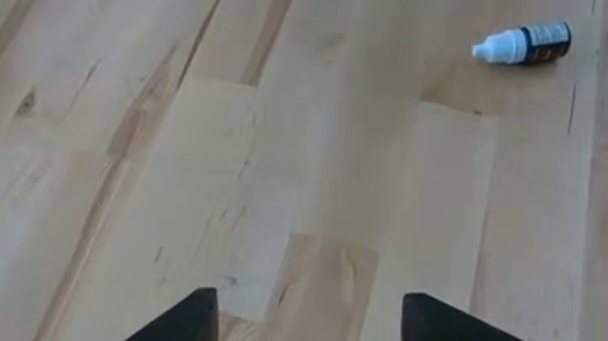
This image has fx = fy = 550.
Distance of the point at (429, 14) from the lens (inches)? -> About 13.3 inches from the camera.
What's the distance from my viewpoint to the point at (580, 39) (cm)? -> About 32.3 centimetres.
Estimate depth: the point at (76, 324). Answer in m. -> The camera is 0.243 metres from the point at (76, 324).
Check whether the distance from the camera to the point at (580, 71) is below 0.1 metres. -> No.
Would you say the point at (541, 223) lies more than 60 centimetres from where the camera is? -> No.
